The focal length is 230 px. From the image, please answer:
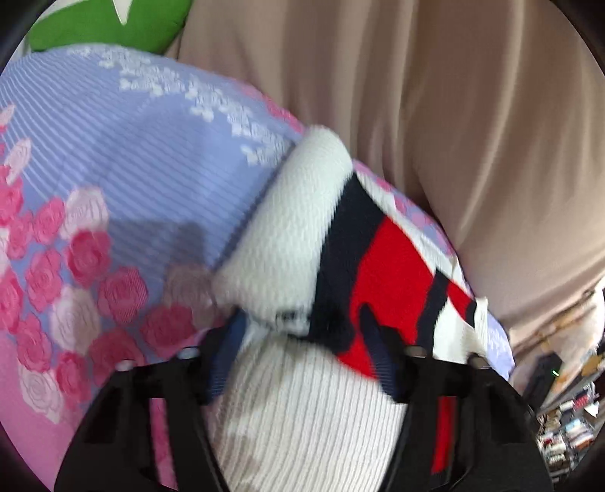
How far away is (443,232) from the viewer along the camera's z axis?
0.381 meters

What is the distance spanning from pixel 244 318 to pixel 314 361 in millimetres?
65

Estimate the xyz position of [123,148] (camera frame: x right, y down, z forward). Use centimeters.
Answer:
(-12.3, -6.7, 11.5)

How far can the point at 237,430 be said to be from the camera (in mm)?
96

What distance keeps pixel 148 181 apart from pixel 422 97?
306 mm

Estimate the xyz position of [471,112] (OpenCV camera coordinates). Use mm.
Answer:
(201, -158, 186)

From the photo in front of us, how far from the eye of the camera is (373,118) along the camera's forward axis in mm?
273

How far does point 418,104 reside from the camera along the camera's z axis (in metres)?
0.231

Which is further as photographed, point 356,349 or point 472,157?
point 472,157

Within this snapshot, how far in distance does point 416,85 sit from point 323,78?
121 millimetres

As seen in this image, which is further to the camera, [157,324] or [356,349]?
[356,349]

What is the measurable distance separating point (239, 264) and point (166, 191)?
0.225ft

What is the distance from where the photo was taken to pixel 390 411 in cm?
16.2

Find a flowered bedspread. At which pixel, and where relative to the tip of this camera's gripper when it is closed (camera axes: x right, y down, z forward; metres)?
(114,151), offset (-0.129, -0.099, -0.021)

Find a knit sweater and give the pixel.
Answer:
(386,257)

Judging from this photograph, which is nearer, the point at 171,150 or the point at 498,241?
the point at 171,150

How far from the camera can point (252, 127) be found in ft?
0.615

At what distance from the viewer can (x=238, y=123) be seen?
17.7 centimetres

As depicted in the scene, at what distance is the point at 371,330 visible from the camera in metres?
0.097
